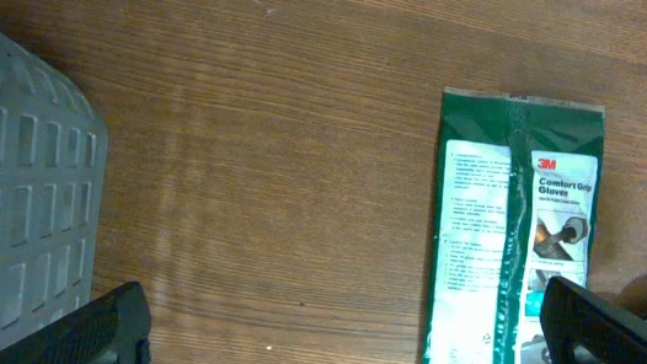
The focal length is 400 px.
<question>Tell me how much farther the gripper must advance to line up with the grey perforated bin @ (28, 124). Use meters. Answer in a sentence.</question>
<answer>In the gripper's forward direction, the gap from the tips to the grey perforated bin measures 0.116m.</answer>
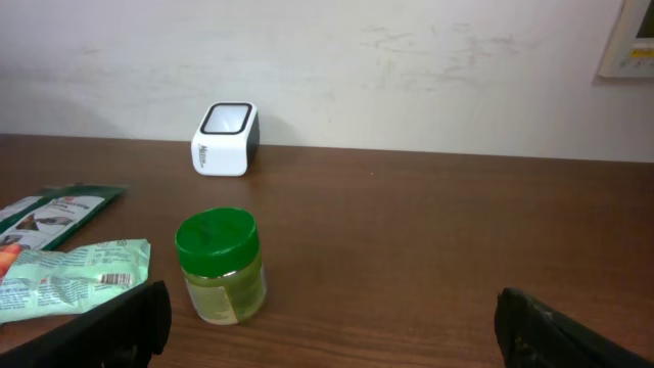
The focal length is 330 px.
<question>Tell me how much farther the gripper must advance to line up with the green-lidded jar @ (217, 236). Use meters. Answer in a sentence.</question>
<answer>In the gripper's forward direction, the gap from the tips to the green-lidded jar measures 0.150m.</answer>
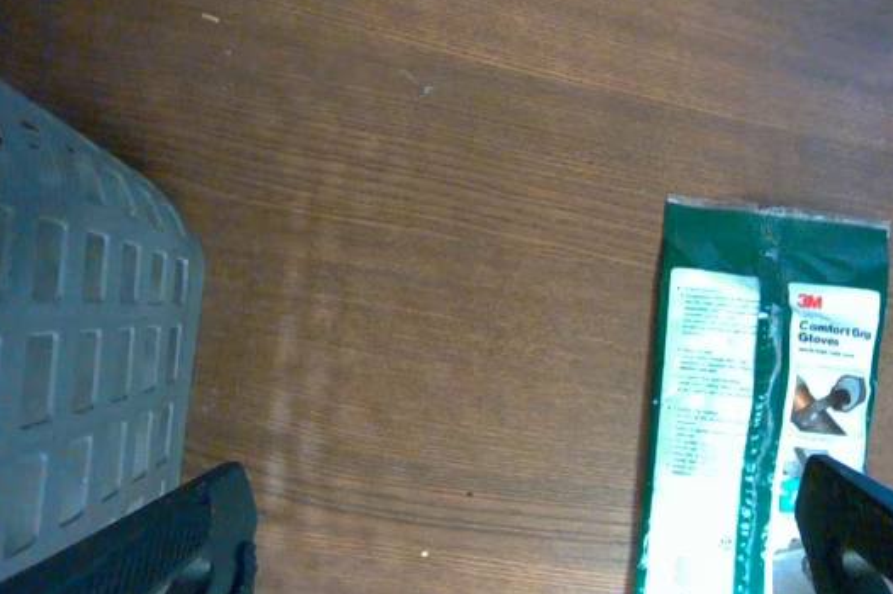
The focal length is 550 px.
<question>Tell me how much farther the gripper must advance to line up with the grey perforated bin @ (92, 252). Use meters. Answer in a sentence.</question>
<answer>In the gripper's forward direction, the gap from the tips to the grey perforated bin measures 0.114m.</answer>
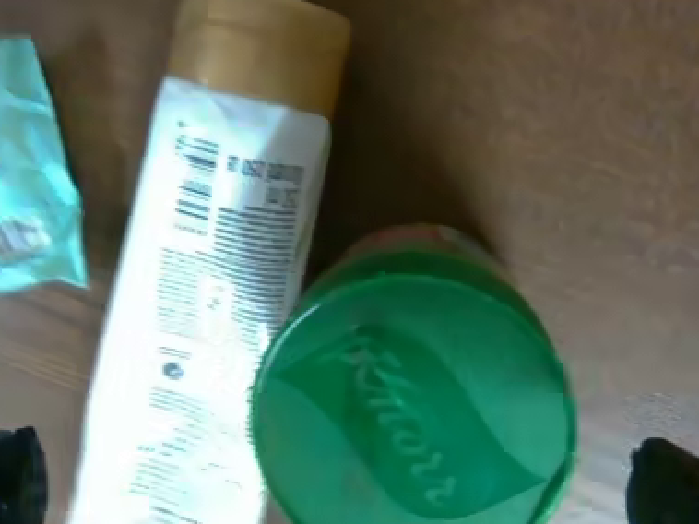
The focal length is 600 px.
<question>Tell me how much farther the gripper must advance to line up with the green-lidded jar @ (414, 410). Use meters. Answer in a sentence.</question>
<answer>In the gripper's forward direction, the gap from the tips to the green-lidded jar @ (414, 410) measures 0.023m.</answer>
